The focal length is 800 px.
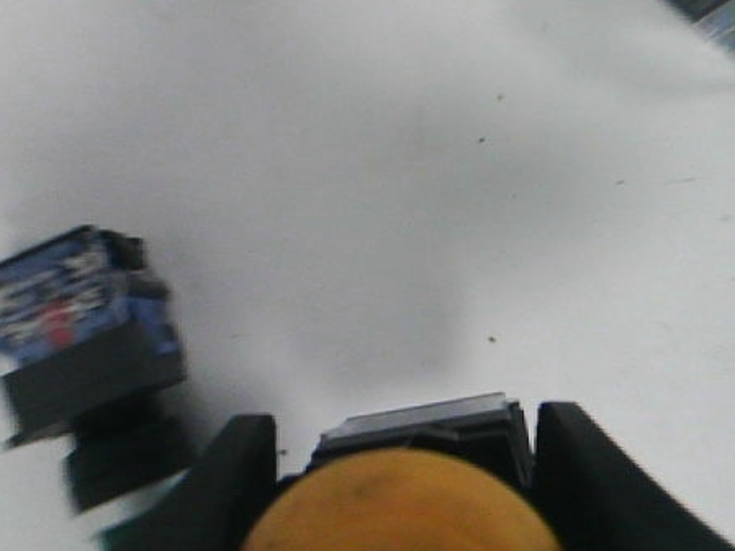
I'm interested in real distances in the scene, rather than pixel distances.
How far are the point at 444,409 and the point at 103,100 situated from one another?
129 millimetres

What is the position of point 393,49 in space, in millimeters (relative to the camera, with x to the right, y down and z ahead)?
(7, -63, 221)

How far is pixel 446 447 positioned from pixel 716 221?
5.90 inches

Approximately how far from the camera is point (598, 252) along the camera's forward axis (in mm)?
216

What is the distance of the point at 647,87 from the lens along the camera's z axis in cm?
21.3

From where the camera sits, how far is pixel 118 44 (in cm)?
22.9

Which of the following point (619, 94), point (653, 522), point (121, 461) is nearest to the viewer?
point (653, 522)

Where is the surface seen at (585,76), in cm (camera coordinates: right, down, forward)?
(6.0, -5.5, 21.5)

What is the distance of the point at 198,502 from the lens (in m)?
0.081

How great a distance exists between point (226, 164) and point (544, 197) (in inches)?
3.50

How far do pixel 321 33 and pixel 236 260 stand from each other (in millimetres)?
68

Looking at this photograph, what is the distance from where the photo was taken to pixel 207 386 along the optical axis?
22.7 centimetres

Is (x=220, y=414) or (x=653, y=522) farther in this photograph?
(x=220, y=414)

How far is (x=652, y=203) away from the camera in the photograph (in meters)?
0.214

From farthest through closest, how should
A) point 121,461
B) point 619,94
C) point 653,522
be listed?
point 619,94 > point 121,461 > point 653,522

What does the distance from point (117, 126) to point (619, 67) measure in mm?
141

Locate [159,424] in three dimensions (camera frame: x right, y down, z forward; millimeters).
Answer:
(-49, 35, 199)

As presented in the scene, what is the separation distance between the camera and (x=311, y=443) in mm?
226

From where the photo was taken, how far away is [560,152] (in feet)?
0.711

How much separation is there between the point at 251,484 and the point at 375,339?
0.133 metres

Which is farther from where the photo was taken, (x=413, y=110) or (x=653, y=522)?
(x=413, y=110)

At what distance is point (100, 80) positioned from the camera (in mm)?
230
